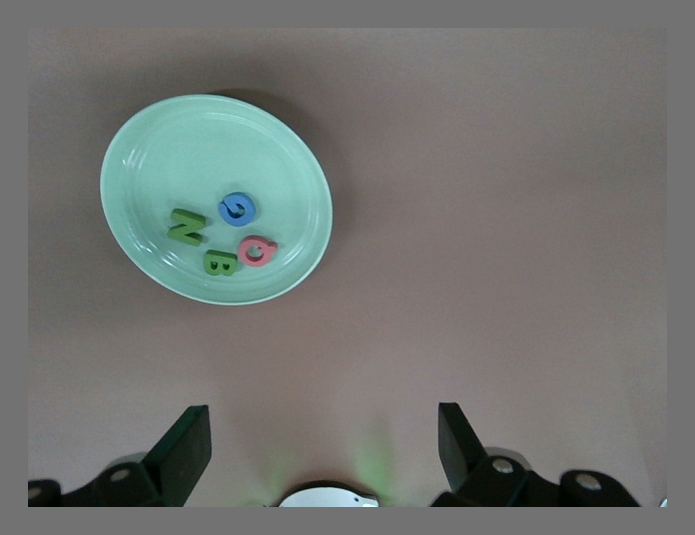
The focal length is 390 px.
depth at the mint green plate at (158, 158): 33.2 cm
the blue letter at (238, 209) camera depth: 35.8 cm
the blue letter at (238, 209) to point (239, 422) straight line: 31.7 cm
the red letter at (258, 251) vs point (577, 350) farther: Point (577, 350)
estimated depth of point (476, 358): 48.5 cm
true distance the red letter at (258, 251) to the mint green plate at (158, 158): 11.9 cm
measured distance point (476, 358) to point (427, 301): 11.6 cm
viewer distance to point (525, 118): 33.4 cm
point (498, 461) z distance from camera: 10.4 cm
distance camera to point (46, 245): 37.2 cm
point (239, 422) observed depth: 52.5 cm
